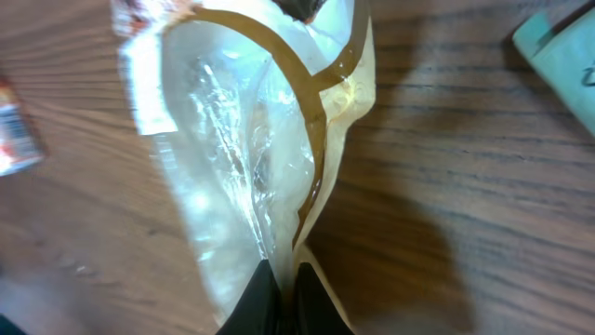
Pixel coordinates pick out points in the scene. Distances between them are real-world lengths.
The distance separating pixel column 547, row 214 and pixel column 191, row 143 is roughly 17 cm.
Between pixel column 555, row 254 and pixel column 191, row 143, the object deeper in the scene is pixel column 191, row 143.
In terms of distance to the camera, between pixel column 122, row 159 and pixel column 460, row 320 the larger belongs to pixel column 122, row 159.
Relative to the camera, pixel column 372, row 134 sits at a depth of 13 cm.
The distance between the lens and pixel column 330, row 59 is 12 cm.
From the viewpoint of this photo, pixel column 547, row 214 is 11 cm away.
